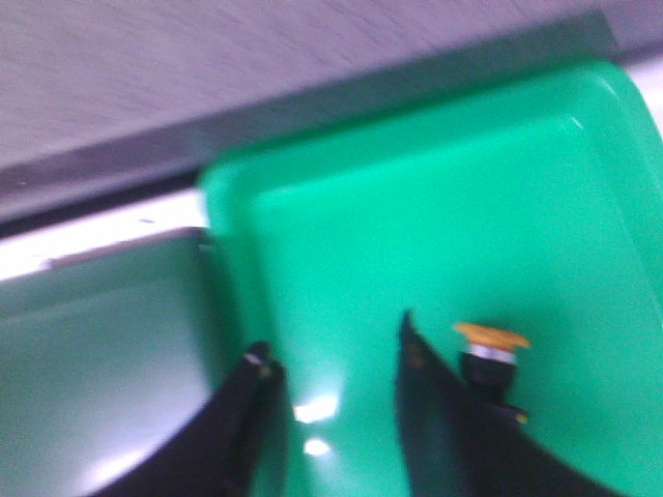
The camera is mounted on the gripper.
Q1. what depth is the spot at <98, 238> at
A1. Approx. 12.7 inches

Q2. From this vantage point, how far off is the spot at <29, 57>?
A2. Approx. 10.2 inches

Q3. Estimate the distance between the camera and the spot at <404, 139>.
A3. Approx. 12.1 inches

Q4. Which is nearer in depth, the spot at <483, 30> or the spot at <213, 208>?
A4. The spot at <483, 30>

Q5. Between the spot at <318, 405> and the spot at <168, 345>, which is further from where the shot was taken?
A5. The spot at <318, 405>

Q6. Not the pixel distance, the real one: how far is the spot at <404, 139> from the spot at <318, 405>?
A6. Approx. 6.5 inches

